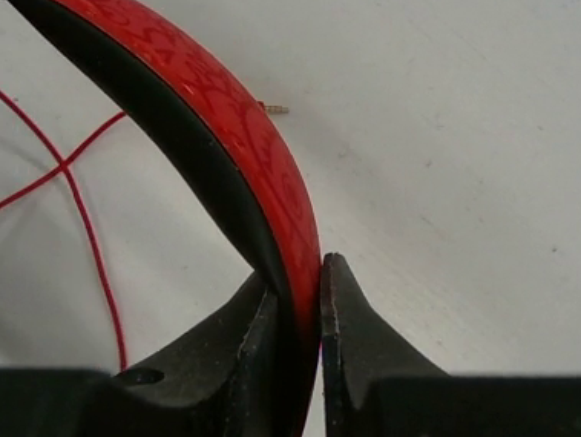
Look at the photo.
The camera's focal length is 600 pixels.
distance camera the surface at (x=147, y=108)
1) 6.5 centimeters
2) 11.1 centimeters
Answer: 2
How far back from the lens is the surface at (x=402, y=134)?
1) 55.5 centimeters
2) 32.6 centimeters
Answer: 2
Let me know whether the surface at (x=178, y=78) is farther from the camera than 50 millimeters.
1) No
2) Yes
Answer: 2
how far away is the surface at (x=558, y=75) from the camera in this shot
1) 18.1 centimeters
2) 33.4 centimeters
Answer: 2
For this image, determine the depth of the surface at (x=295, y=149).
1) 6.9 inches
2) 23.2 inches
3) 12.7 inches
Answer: 3
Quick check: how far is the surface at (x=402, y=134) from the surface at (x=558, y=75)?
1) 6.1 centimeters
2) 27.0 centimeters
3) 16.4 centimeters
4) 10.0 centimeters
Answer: 4
